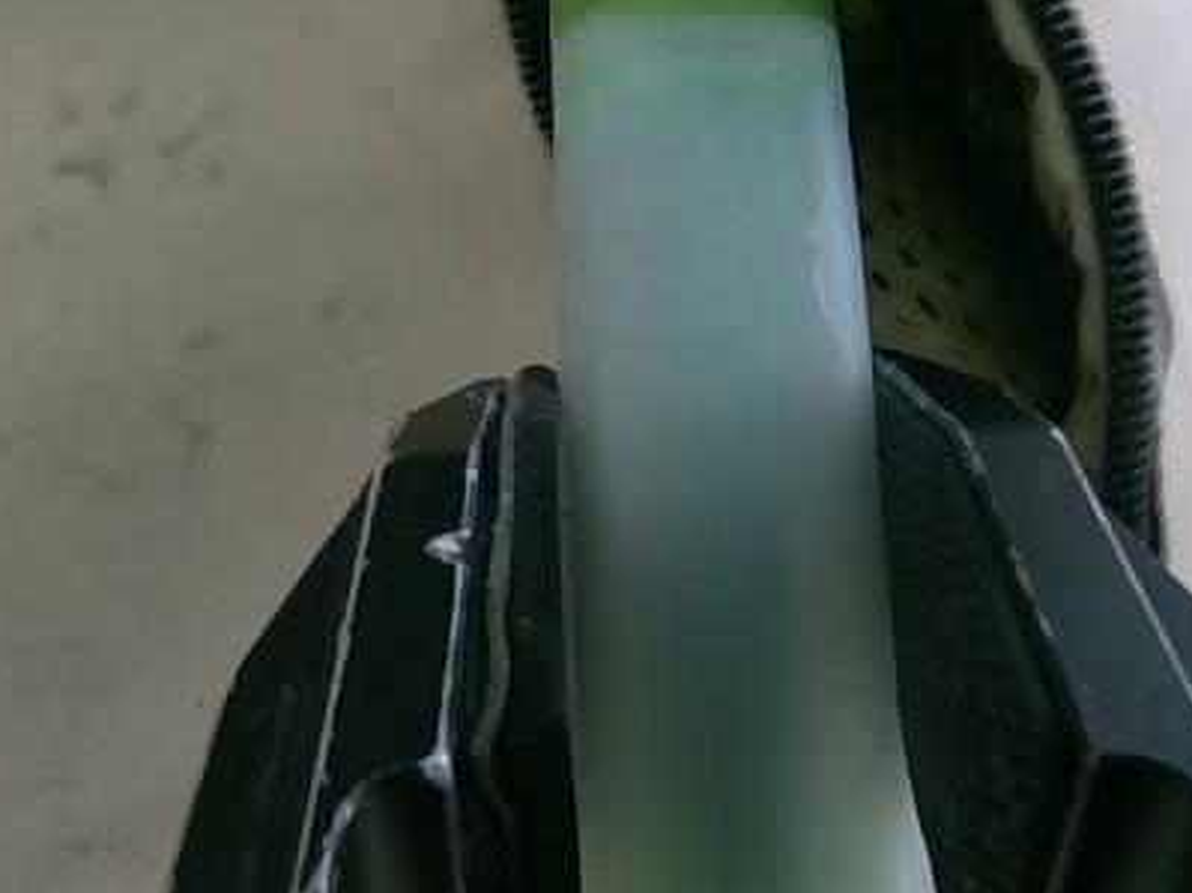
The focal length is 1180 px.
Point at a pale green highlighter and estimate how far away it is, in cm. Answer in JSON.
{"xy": [748, 828], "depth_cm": 8.0}
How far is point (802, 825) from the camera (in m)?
0.080
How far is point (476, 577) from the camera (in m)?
0.068
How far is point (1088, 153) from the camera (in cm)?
9.9
